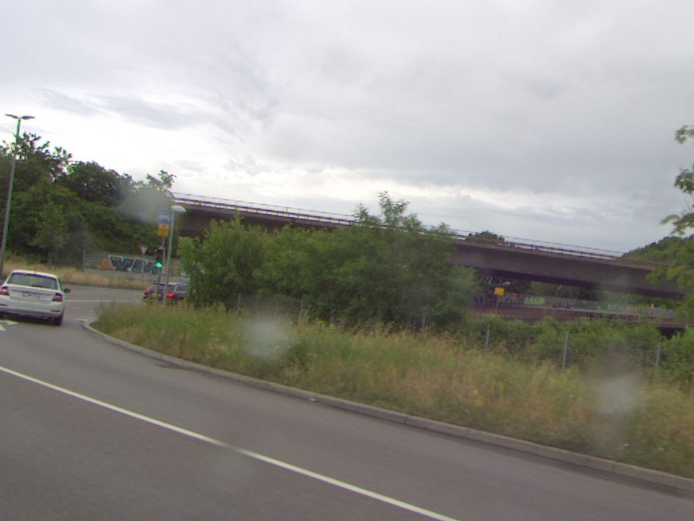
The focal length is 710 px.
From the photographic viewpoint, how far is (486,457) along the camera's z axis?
8428 millimetres

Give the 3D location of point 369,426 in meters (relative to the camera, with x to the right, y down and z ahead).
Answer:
(0.32, 2.22, 9.88)

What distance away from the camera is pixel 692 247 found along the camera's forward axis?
10410 mm

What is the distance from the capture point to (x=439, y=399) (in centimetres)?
1102

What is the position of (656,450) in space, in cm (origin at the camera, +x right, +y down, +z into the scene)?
(392, 230, 836)

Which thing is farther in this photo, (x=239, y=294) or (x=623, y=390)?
(x=239, y=294)

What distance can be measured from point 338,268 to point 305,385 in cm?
1229

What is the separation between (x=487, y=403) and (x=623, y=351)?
34.3 ft

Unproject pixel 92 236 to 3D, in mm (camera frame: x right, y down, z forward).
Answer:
(-22302, -1839, 70314)

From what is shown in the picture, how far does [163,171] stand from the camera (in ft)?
261

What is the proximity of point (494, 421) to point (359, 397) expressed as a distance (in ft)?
8.76

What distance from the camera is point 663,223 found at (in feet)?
33.2

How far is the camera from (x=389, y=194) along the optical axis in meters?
23.4

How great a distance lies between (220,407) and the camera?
395 inches

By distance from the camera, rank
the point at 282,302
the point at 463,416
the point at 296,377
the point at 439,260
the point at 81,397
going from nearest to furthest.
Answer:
1. the point at 81,397
2. the point at 463,416
3. the point at 296,377
4. the point at 439,260
5. the point at 282,302

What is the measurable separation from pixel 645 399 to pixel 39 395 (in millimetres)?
8204

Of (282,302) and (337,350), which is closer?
(337,350)

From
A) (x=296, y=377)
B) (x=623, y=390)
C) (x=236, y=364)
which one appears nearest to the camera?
(x=623, y=390)

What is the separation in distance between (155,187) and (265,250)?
47370 millimetres

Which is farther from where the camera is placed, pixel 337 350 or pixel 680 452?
pixel 337 350

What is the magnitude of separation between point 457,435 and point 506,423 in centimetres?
79

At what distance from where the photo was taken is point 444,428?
9.98 metres

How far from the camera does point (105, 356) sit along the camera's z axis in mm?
15413
